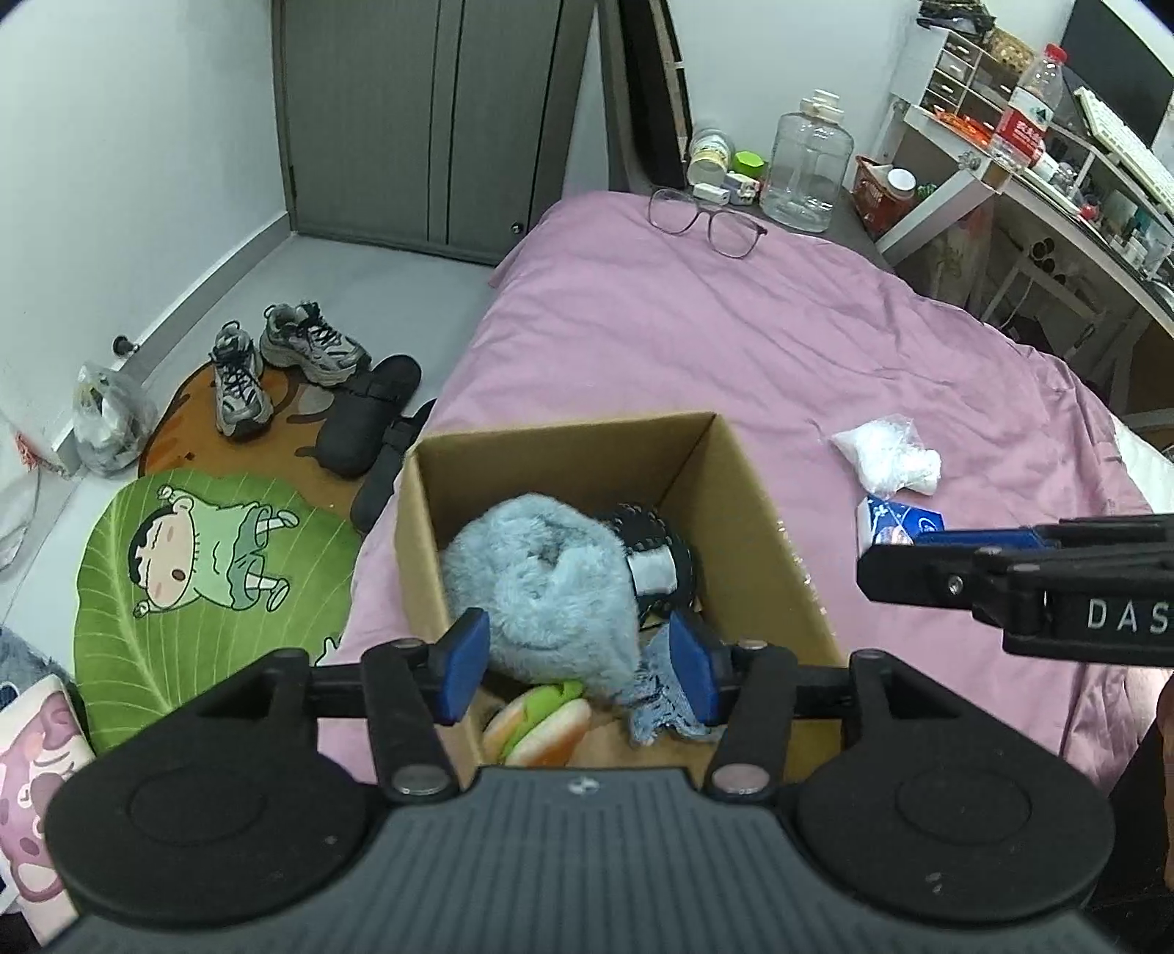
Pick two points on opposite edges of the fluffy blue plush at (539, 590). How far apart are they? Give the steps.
Real size ≈ 8.4 cm
Opposite edges: (522, 497), (556, 682)
Size in pixels = √((556 - 522)² + (682 - 497)²) = 188 px
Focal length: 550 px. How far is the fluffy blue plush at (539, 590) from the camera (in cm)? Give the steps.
Depth = focal length · real size / size in pixels = 550 · 8.4 / 188 = 24.6 cm
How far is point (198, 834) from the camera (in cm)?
4.1
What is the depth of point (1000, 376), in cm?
52.0
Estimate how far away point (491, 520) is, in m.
0.242
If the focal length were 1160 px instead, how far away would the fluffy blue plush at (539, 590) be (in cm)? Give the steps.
Depth = focal length · real size / size in pixels = 1160 · 8.4 / 188 = 51.8 cm
